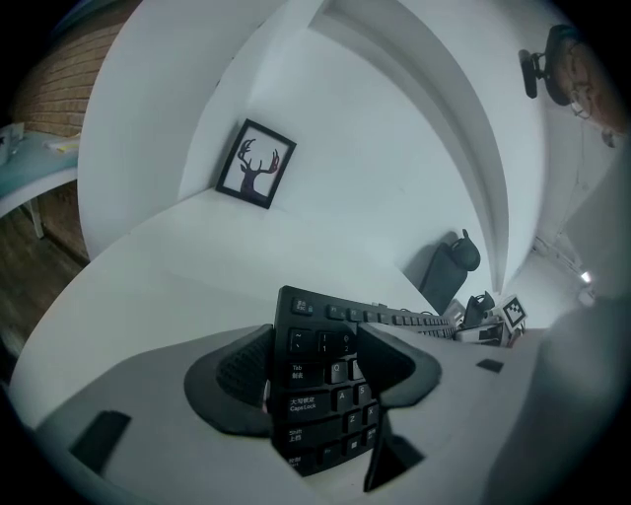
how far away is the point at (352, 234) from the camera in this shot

55.6 cm.

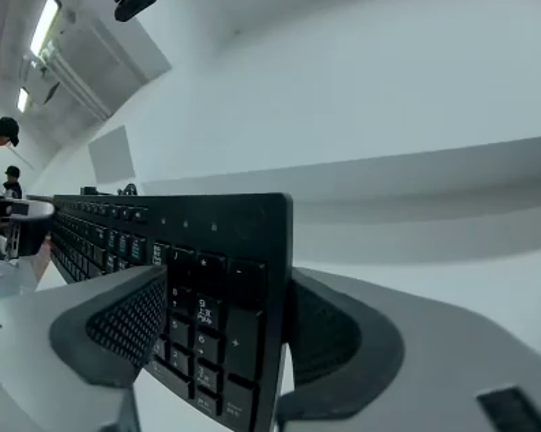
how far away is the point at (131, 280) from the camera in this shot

8.1 cm.

